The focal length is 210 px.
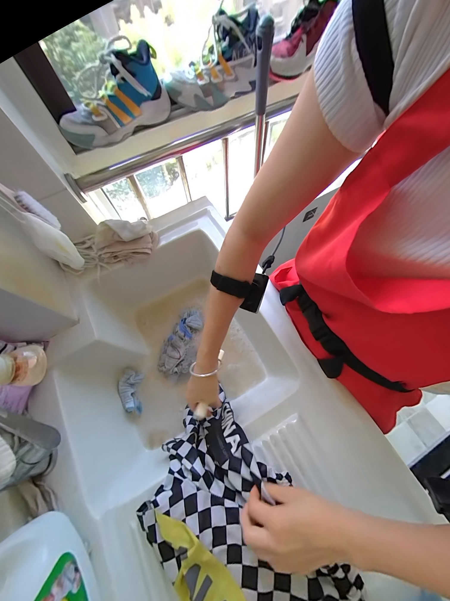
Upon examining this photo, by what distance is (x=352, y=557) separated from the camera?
0.771ft

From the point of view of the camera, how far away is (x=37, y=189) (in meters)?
0.378

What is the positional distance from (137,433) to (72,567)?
24.7cm

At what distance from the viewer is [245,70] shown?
50.7 cm

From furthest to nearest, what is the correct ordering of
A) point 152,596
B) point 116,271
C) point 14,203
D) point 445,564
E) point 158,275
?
point 158,275 > point 116,271 > point 152,596 > point 14,203 > point 445,564

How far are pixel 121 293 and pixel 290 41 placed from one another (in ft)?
2.484

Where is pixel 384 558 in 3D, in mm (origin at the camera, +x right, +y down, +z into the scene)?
(168, 271, 224)

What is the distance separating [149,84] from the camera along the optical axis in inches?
17.76

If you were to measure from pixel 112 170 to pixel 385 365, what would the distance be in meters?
0.613

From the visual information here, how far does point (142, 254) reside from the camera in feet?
1.697

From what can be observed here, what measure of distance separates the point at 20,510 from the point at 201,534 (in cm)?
29.4

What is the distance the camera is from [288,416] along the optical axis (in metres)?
0.386

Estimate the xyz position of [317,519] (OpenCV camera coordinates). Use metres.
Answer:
(0.112, 0.266, 0.259)

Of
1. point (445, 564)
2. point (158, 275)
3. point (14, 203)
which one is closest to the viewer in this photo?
point (445, 564)

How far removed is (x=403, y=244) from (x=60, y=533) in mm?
550

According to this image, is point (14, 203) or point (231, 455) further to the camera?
point (231, 455)

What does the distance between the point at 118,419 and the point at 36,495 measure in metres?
0.171

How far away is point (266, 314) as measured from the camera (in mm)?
458

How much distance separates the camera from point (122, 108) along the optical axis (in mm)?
428

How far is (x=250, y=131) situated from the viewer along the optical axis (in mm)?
574

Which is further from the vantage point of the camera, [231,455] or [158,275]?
[158,275]

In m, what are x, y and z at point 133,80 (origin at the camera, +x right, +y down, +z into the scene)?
(-0.167, -0.399, 0.387)

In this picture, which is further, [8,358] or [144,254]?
[144,254]
